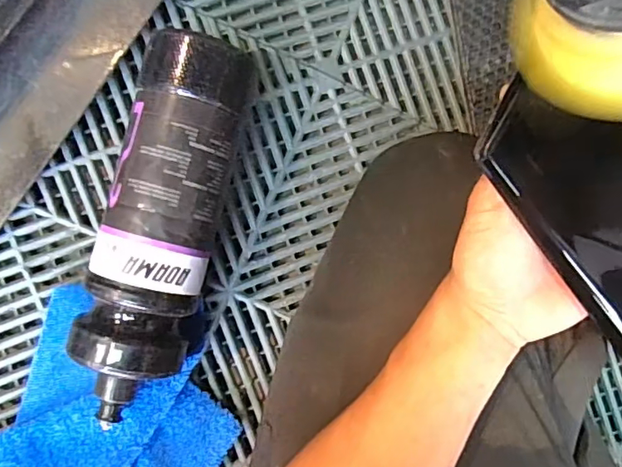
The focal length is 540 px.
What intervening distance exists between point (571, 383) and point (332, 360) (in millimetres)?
179

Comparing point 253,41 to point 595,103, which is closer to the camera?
point 595,103

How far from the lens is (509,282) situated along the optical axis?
29.2 cm

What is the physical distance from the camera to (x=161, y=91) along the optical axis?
0.369 meters

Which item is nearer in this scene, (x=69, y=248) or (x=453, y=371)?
(x=453, y=371)

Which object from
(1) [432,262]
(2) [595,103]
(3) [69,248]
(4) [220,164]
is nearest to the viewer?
(2) [595,103]

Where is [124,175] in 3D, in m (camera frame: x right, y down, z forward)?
(-0.127, -0.039, 0.367)

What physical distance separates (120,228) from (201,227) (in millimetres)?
53

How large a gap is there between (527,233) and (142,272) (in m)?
0.237

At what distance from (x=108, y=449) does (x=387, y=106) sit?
35.4 centimetres

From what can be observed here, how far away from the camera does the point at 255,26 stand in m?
0.450

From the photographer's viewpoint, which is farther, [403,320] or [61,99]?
[61,99]

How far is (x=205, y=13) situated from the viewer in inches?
17.46

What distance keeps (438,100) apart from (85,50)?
0.294 m

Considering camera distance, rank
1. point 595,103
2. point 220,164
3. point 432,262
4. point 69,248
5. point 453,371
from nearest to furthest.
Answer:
point 595,103
point 453,371
point 432,262
point 220,164
point 69,248

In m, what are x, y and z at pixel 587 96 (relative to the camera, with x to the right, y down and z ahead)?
(0.127, -0.063, 0.249)

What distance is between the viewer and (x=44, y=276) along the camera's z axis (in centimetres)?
42.6

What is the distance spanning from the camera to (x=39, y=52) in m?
0.415

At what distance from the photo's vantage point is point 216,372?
0.450 meters

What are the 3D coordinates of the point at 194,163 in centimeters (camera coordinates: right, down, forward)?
(-7.8, -4.7, 36.4)

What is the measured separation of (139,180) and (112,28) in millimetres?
145

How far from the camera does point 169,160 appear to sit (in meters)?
0.359

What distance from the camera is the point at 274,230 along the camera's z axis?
18.41 inches
